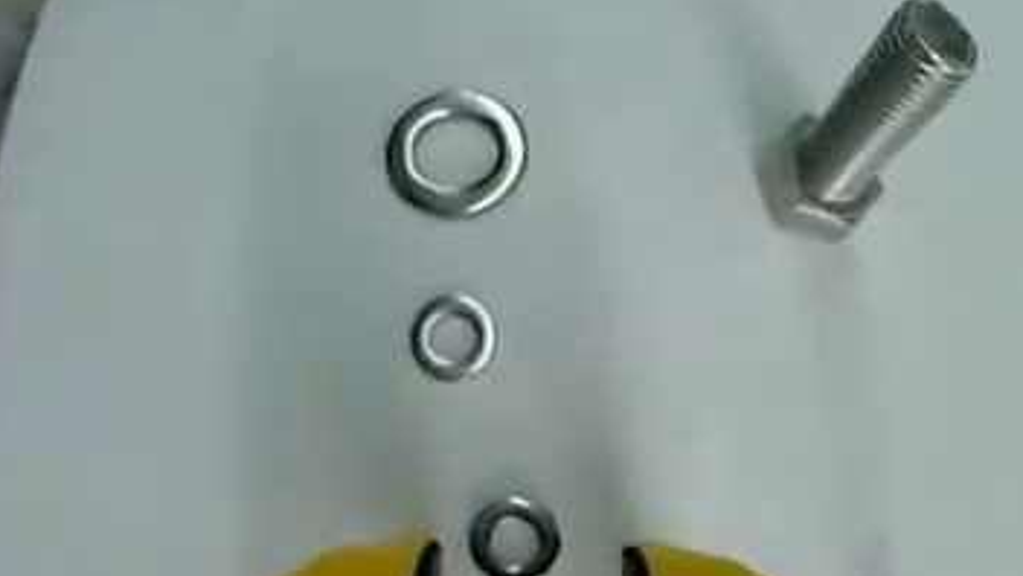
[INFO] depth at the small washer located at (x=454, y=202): 15 cm
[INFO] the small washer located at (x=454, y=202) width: 3 cm
